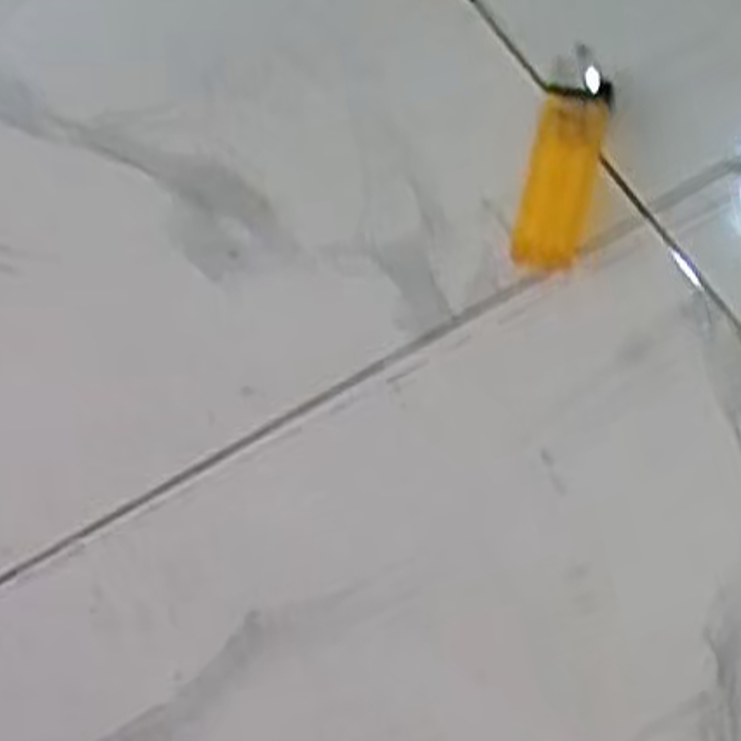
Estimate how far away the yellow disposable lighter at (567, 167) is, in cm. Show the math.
Edges: (589, 64), (540, 271)
Real size ≈ 7.2 cm
Apparent size = √((589 - 540)² + (271 - 64)²) = 213 px
Focal length ≈ 1320 px
Depth = focal length × real size / apparent size = 1320 × 7.2 / 213 = 44.6 cm
